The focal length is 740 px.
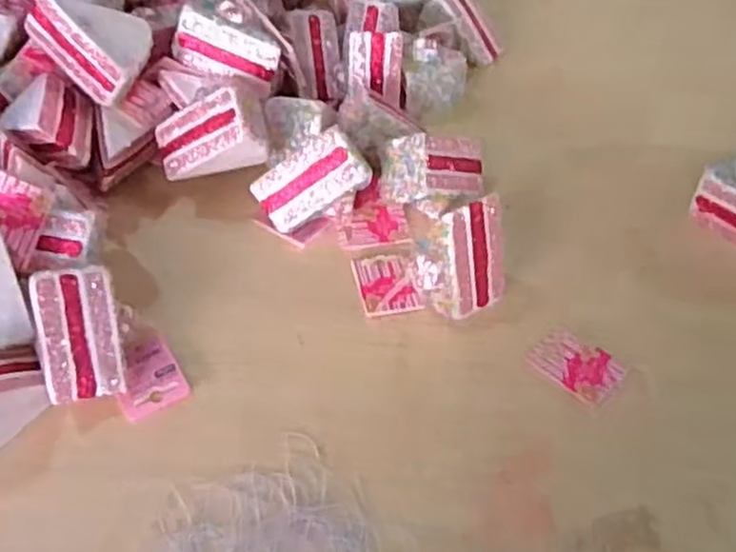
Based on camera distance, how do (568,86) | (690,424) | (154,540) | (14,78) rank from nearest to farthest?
1. (154,540)
2. (690,424)
3. (14,78)
4. (568,86)

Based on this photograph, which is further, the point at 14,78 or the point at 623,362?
the point at 14,78

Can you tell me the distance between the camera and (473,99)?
74.8 centimetres

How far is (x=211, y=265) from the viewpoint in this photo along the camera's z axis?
1.945 ft

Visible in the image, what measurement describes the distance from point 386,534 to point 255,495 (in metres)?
0.083

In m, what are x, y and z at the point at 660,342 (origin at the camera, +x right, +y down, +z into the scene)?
(0.210, 0.048, 0.532)

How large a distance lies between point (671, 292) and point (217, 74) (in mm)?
412

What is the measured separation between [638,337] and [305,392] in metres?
0.243

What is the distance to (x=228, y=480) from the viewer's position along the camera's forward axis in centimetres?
46.1

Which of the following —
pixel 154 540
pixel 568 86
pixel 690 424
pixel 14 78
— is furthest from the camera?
pixel 568 86

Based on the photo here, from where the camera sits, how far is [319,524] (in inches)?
17.37

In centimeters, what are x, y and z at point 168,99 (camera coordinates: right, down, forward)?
(-17.2, -15.2, 63.6)

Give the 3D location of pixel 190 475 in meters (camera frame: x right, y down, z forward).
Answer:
(-0.111, 0.125, 0.463)

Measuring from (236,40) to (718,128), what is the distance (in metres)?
0.451

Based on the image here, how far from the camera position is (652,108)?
2.403ft

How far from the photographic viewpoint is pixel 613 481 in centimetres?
46.3

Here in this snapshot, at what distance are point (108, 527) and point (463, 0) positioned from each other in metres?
0.614

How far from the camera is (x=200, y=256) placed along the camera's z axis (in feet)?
1.965

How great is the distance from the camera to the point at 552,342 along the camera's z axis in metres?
0.534

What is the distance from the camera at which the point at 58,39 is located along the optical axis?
569 millimetres

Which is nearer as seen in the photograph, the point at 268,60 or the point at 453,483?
the point at 453,483

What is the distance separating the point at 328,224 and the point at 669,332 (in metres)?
0.277

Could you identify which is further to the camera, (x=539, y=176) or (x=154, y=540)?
(x=539, y=176)
